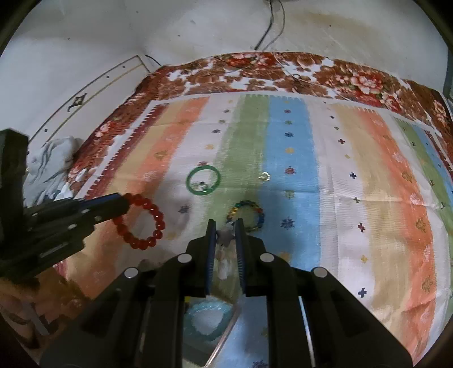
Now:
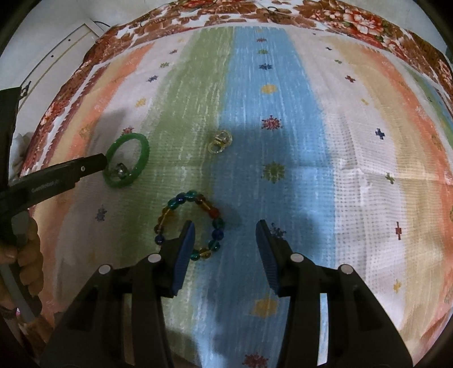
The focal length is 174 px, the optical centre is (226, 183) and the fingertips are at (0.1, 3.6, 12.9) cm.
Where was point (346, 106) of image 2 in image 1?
[333, 161]
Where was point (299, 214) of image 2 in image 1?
[301, 215]
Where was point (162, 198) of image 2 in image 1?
[231, 202]
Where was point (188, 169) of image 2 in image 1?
[246, 190]
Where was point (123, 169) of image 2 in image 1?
[205, 185]
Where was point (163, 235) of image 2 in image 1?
[231, 222]
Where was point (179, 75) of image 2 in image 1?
[235, 133]
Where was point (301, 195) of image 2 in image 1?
[302, 205]
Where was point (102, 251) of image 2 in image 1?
[183, 231]
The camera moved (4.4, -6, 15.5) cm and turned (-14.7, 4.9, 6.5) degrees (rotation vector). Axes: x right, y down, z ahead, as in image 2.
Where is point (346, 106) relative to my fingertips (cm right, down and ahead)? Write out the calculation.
Same point in image 1: (333, 161)
Lens distortion: too large to triangulate
Depth ≈ 16.9 cm
Right of the camera ≈ 15.5 cm
Down from the camera ≈ -9.8 cm
Offset = (right, down, depth) − fingertips = (15.5, -9.8, 16.9) − (0.1, 3.6, 12.9) = (15.4, -13.4, 4.0) cm
Between the fingers? no
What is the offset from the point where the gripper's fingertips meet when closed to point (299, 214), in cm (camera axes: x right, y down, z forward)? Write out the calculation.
Same point in image 1: (301, 215)
Lens distortion: small
Without the rotation = (301, 215) rotated by (14.7, -4.9, -6.5) degrees = (284, 162)
Shift in y = 162 − 214 = -52 px
Pixels from centre = 162 − 183 = -21 px
Depth = (focal length × move down − pixels from centre × move ahead) / shift = (174 × (-6) − (-21) × 15.5) / (-52) = (-1044 − (-325.5)) / (-52) = -718.5 / (-52) = 13.8 cm
Right of the camera ≈ 6.2 cm
Down from the camera ≈ 2.7 cm
Offset = (right, down, depth) − fingertips = (6.2, 2.7, 13.8) − (0.1, 3.6, 12.9) = (6.1, -0.9, 0.9) cm
Between the fingers? no
